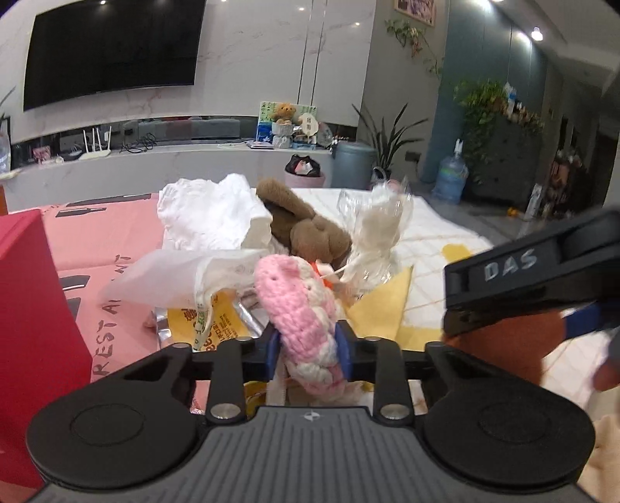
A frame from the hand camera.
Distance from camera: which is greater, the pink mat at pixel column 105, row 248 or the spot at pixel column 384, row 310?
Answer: The pink mat.
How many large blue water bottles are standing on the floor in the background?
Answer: One
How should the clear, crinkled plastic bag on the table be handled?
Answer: It should be gripped lightly and lifted slowly so that the thin plastic does not tear.
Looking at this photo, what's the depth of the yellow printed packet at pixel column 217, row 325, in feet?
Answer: Around 0.7 feet.
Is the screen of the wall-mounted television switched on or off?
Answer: Switched off
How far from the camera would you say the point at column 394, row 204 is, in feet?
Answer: Around 0.8 feet.
